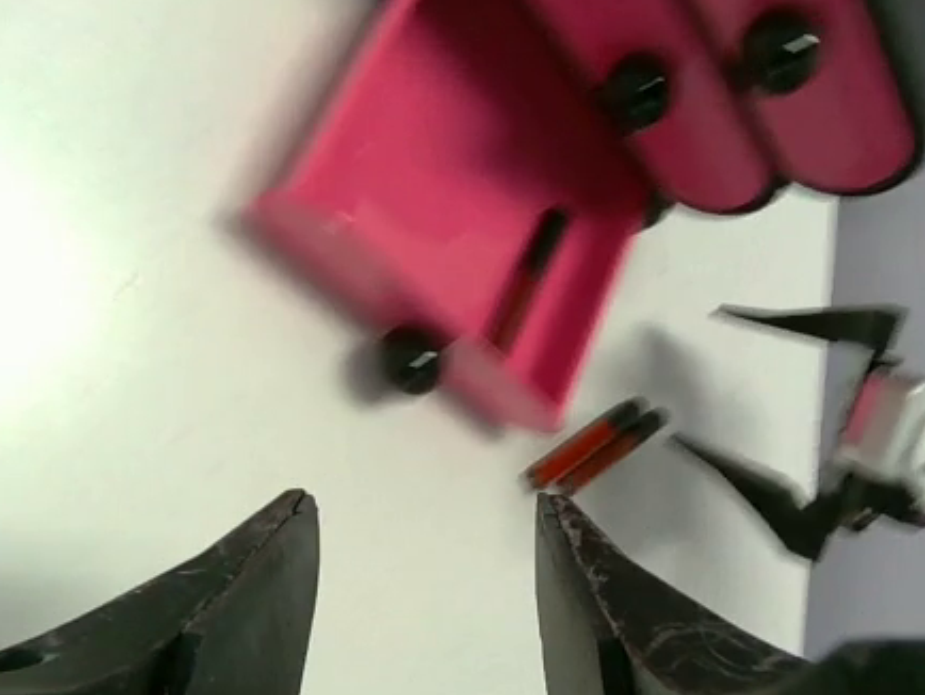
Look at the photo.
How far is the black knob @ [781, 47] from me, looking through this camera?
~288 millimeters.

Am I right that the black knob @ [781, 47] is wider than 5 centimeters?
No.

